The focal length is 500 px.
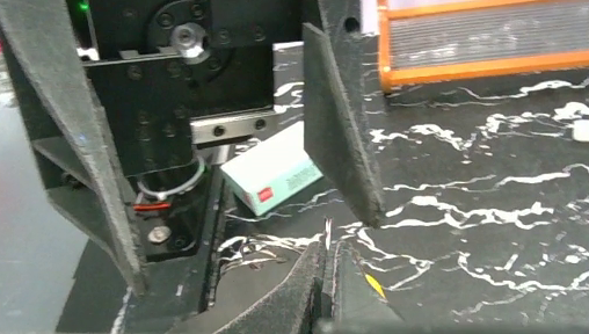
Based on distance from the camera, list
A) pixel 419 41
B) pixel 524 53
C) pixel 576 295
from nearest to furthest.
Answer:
pixel 576 295
pixel 524 53
pixel 419 41

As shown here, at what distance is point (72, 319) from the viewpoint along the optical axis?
426 millimetres

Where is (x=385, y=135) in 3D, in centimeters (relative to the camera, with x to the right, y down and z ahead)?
(9.6, -3.3, 52.2)

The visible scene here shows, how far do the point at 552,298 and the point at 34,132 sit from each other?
32.5 centimetres

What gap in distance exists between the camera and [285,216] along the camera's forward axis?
46.1 cm

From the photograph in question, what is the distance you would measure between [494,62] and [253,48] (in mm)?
398

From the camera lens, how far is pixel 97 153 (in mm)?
163

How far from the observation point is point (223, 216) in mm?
481

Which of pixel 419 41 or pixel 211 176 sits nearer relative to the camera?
pixel 211 176

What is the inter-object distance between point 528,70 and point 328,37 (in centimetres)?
40.9

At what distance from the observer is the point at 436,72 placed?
0.548 meters

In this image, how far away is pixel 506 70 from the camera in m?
0.528

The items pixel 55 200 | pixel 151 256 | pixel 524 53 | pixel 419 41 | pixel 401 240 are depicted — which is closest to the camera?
pixel 55 200

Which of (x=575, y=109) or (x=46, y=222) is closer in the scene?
(x=575, y=109)

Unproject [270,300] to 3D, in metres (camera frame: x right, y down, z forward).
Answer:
(-0.004, 0.026, 0.097)

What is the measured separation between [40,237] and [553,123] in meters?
0.520

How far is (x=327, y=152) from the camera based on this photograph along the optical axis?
21.1 centimetres

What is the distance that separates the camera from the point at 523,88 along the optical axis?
529mm

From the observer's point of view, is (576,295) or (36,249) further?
(36,249)

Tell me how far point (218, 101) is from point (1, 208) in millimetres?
452

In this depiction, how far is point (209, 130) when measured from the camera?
231mm

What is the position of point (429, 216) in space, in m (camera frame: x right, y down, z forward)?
(0.116, 0.042, 0.419)
